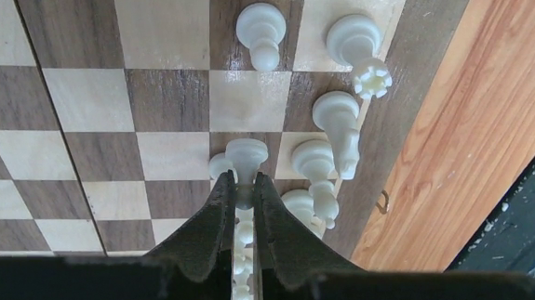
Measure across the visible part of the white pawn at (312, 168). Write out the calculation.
Real size ≈ 3.3 cm
Edges: (310, 140), (318, 218)
Size in pixels = √((318 − 310)² + (218 − 140)²) = 78 px
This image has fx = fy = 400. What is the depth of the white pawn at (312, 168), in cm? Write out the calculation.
Depth = focal length × real size / size in pixels = 400 × 3.3 / 78 = 16.9 cm
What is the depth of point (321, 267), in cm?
7.4
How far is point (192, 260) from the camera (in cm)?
7.2
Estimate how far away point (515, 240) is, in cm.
29.3
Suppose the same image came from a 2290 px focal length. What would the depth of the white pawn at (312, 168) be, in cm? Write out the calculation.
Depth = focal length × real size / size in pixels = 2290 × 3.3 / 78 = 96.9 cm
